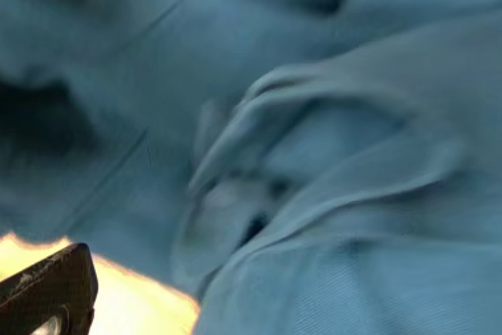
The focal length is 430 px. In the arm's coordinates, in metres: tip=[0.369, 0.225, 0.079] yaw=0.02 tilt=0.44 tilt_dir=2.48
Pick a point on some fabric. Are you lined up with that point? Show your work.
Fabric: at (436, 117)
Spot straight below the gripper: (384, 167)
Error right in the image ≈ 0.018 m
Error up in the image ≈ 0.022 m
Image right, in the arm's axes = (cos(yaw), sin(yaw)) = (cos(0.02), sin(0.02)) = (1.000, 0.020)
Image up, in the arm's axes = (-sin(yaw), cos(yaw)) = (-0.020, 1.000)
Move = error right * image right + error up * image up = 0.018 * (1.000, 0.020) + 0.022 * (-0.020, 1.000) = (0.018, 0.022) m
Target = tip + move = (0.369, 0.225) + (0.018, 0.022) = (0.387, 0.247) m
Length of the move = sqrt(0.018^2 + 0.022^2) = 0.028 m
Lined up (within 0.02 m)? 0.028 >= 0.02, so no
